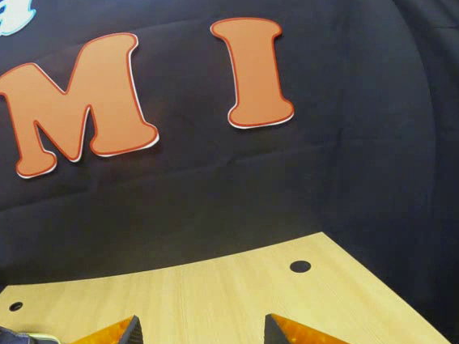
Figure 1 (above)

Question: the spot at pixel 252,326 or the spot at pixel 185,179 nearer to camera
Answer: The spot at pixel 252,326 is the nearer one.

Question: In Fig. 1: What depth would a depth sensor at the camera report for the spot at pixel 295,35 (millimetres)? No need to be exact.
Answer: That's 531 millimeters.

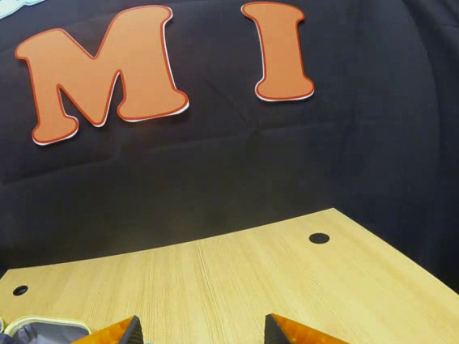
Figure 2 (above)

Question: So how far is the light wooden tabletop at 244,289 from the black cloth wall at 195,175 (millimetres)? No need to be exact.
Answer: Just about 304 millimeters.

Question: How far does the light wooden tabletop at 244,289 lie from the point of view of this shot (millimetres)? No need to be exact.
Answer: Depth: 456 millimeters.

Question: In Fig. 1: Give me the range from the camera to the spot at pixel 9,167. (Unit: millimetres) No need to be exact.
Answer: About 451 millimeters from the camera.

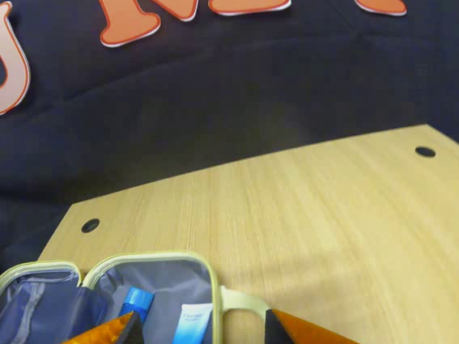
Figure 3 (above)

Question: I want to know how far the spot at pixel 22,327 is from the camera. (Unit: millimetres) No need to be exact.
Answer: The camera is 258 millimeters from the spot at pixel 22,327.

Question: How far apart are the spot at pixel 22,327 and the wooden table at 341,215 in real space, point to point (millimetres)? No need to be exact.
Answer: Roughly 600 millimeters in a straight line.

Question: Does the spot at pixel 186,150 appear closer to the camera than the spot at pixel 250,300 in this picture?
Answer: No.

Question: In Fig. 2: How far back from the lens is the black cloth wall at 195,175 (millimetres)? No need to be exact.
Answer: Looks like 591 millimeters.

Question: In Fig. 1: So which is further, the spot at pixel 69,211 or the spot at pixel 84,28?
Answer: I think the spot at pixel 69,211.

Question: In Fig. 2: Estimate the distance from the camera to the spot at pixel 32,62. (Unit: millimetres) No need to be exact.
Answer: Depth: 396 millimeters.

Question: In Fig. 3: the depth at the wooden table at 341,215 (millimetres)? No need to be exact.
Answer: It's 408 millimeters away.

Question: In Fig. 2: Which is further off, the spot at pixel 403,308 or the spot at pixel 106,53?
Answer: The more distant is the spot at pixel 106,53.

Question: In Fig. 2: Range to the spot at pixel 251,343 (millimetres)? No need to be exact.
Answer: Roughly 321 millimeters.

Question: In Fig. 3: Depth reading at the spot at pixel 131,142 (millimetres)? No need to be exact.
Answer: It's roughly 543 millimeters from the lens.

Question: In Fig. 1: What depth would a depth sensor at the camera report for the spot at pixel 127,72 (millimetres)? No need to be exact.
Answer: Approximately 473 millimeters.

